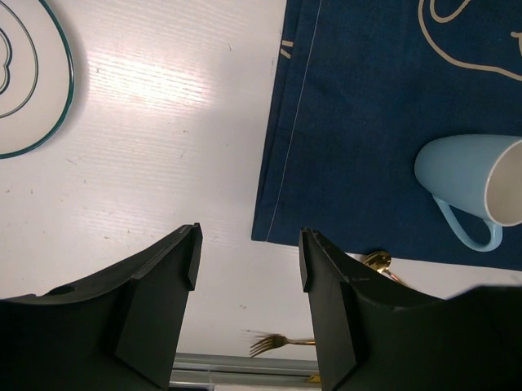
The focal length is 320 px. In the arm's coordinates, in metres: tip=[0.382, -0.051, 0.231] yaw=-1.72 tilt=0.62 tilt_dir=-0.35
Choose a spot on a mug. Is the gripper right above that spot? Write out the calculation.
Mug: pixel (470, 173)
Spot straight below the gripper: (229, 159)
Offset right in the picture ≈ 0.218 m
Offset up in the picture ≈ -0.001 m
Picture right, in the arm's axes = (cos(yaw), sin(yaw)) = (cos(-1.72), sin(-1.72)) = (-0.149, -0.989)
Picture up, in the arm's axes = (-sin(yaw), cos(yaw)) = (0.989, -0.149)
Move = offset right × picture right + offset up × picture up = 0.218 × (-0.149, -0.989) + (-0.001) × (0.989, -0.149) = (-0.033, -0.215) m
Goal = tip + move = (0.382, -0.051) + (-0.033, -0.215) = (0.349, -0.266) m
Length of the move = √((-0.033)² + (-0.215)²) = 0.218 m
Lined up (within 0.02 m)? 0.218 ≥ 0.02, so no
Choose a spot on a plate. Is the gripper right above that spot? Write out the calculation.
Plate: pixel (37, 73)
Spot straight below the gripper: (229, 159)
Offset right in the picture ≈ -0.184 m
Offset up in the picture ≈ 0.087 m
Picture right, in the arm's axes = (cos(yaw), sin(yaw)) = (cos(-1.72), sin(-1.72)) = (-0.149, -0.989)
Picture up, in the arm's axes = (-sin(yaw), cos(yaw)) = (0.989, -0.149)
Move = offset right × picture right + offset up × picture up = -0.184 × (-0.149, -0.989) + 0.087 × (0.989, -0.149) = (0.113, 0.169) m
Goal = tip + move = (0.382, -0.051) + (0.113, 0.169) = (0.495, 0.118) m
Length of the move = √(0.113² + 0.169²) = 0.203 m
Lined up (within 0.02 m)? 0.203 ≥ 0.02, so no
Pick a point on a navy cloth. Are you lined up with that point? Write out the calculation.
Navy cloth: pixel (364, 93)
Spot straight below the gripper: (229, 159)
Offset right in the picture ≈ 0.148 m
Offset up in the picture ≈ 0.072 m
Picture right, in the arm's axes = (cos(yaw), sin(yaw)) = (cos(-1.72), sin(-1.72)) = (-0.149, -0.989)
Picture up, in the arm's axes = (-sin(yaw), cos(yaw)) = (0.989, -0.149)
Move = offset right × picture right + offset up × picture up = 0.148 × (-0.149, -0.989) + 0.072 × (0.989, -0.149) = (0.049, -0.157) m
Goal = tip + move = (0.382, -0.051) + (0.049, -0.157) = (0.431, -0.208) m
Length of the move = √(0.049² + (-0.157)²) = 0.164 m
Lined up (within 0.02 m)? 0.164 ≥ 0.02, so no
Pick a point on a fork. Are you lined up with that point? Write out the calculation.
Fork: pixel (269, 341)
Spot straight below the gripper: (229, 159)
Offset right in the picture ≈ 0.050 m
Offset up in the picture ≈ -0.257 m
Picture right, in the arm's axes = (cos(yaw), sin(yaw)) = (cos(-1.72), sin(-1.72)) = (-0.149, -0.989)
Picture up, in the arm's axes = (-sin(yaw), cos(yaw)) = (0.989, -0.149)
Move = offset right × picture right + offset up × picture up = 0.050 × (-0.149, -0.989) + (-0.257) × (0.989, -0.149) = (-0.262, -0.011) m
Goal = tip + move = (0.382, -0.051) + (-0.262, -0.011) = (0.120, -0.062) m
Length of the move = √((-0.262)² + (-0.011)²) = 0.262 m
Lined up (within 0.02 m)? 0.262 ≥ 0.02, so no
